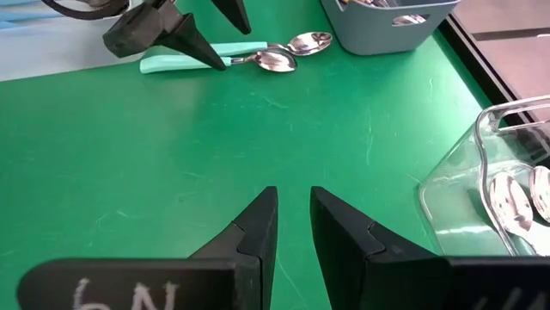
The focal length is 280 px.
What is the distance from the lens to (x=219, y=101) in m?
0.325

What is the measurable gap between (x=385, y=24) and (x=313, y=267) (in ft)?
0.892

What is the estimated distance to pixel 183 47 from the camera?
26.5 cm

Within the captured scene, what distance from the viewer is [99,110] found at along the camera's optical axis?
31.2 centimetres

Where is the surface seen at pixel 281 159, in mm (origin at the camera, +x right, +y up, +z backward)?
(9, -8, -292)

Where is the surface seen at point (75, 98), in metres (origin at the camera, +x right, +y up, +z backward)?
(-0.228, 0.062, -0.319)

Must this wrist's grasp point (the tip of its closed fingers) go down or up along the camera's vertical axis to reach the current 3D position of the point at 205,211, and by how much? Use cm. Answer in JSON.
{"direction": "down", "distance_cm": 3.7}

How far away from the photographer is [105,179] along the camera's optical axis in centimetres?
27.3

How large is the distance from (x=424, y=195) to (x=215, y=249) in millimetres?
276

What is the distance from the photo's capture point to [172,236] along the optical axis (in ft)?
0.820

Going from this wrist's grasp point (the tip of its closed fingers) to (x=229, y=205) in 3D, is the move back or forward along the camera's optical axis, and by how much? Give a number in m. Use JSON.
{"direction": "forward", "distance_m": 0.157}

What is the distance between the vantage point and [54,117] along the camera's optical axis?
305 mm

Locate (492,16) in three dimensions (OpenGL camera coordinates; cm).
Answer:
(140.6, 86.5, -176.6)

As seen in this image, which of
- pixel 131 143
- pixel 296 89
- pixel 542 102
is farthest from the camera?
pixel 296 89

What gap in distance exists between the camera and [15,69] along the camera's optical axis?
319mm

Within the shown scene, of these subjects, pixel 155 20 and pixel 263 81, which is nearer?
pixel 155 20

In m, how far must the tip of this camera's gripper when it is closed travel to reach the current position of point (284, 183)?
0.171

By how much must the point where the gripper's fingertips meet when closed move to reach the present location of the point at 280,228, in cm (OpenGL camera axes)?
(-0.4, -5.2, -14.9)

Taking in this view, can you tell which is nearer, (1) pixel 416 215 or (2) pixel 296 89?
(1) pixel 416 215

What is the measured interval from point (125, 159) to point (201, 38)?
143mm

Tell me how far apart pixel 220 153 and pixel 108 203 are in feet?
0.377

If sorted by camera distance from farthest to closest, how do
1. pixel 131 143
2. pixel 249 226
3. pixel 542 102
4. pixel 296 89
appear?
pixel 296 89, pixel 131 143, pixel 542 102, pixel 249 226

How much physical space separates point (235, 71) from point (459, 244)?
304 millimetres

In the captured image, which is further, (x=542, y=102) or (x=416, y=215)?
(x=416, y=215)

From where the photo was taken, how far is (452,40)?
1.260 feet

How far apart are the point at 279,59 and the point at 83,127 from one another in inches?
9.35

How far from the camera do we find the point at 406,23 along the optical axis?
0.325 m
